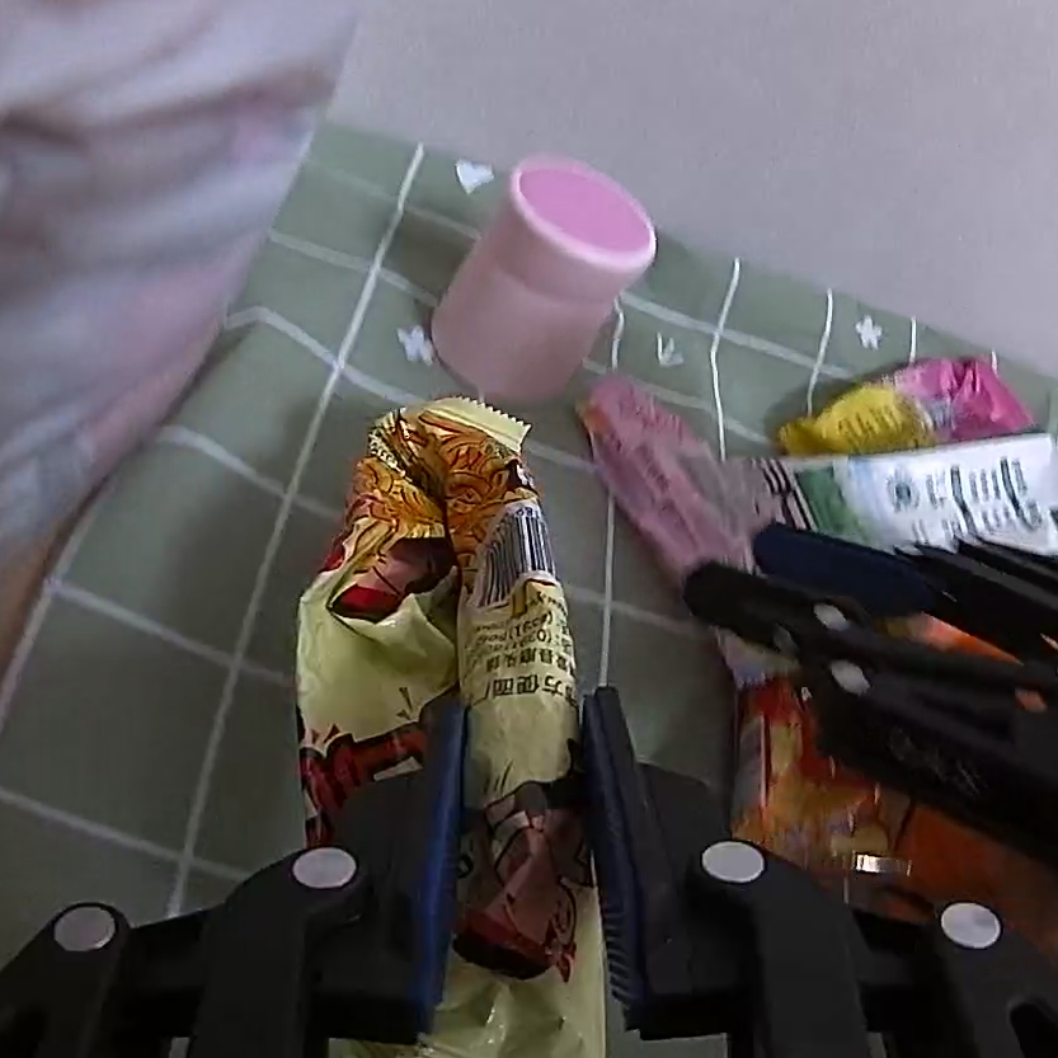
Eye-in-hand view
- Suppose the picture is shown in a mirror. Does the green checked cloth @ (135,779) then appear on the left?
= no
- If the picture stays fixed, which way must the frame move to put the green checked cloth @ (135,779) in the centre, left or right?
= left
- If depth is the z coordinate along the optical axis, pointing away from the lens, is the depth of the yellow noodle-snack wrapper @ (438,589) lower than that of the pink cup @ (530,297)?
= yes
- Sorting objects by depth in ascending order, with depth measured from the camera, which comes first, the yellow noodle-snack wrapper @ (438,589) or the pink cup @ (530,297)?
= the yellow noodle-snack wrapper
